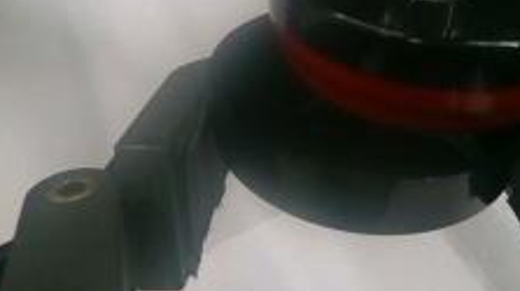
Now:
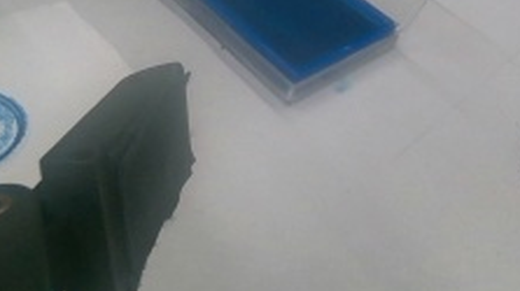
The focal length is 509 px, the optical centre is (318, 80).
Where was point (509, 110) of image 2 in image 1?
out of view
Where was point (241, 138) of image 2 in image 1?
out of view
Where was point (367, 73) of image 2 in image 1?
out of view
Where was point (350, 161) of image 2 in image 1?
out of view
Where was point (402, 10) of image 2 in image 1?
out of view
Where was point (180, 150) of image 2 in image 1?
on the gripper
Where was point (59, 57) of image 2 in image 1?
[399, 263]
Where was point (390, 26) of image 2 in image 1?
out of view
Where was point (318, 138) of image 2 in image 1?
out of view
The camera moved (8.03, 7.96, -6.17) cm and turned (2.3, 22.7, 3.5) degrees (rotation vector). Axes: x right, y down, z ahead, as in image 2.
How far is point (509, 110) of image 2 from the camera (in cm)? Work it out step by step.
In image 1: out of view, so can't triangulate
Depth ≈ 28.5 cm
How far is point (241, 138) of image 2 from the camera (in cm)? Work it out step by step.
In image 1: out of view, so can't triangulate
Depth ≈ 22.1 cm
